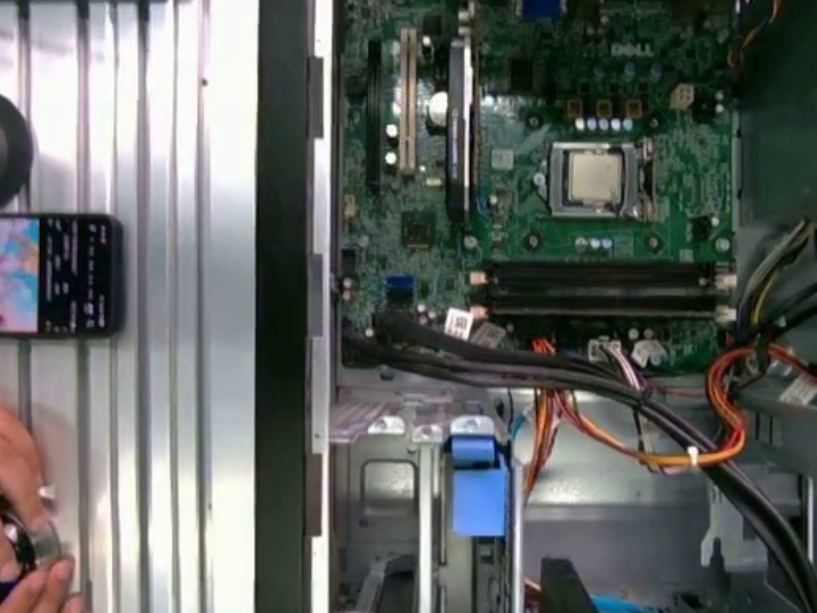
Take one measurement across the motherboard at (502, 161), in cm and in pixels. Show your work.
Actual size ≈ 24.4 cm
Edges: (341, 157), (731, 167)
Apparent size = √((731 - 341)² + (167 - 157)²) = 390 px
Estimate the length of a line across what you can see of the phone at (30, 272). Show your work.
Actual size ≈ 7.7 cm
Edges: (30, 215), (30, 335)
Apparent size = 335 - 215 = 120 px
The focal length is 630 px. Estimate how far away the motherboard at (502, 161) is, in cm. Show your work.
Distance = focal length × actual size / apparent size = 630 × 24.4 / 390 = 39.4 cm
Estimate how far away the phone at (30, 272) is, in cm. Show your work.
Distance = focal length × actual size / apparent size = 630 × 7.7 / 120 = 40.4 cm
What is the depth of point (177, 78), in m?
0.408
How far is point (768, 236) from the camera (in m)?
0.399
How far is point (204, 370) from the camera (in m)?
0.409
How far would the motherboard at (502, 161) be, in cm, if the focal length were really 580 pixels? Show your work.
Distance = focal length × actual size / apparent size = 580 × 24.4 / 390 = 36.3 cm
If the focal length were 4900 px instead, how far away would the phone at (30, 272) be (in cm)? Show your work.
Distance = focal length × actual size / apparent size = 4900 × 7.7 / 120 = 314.4 cm
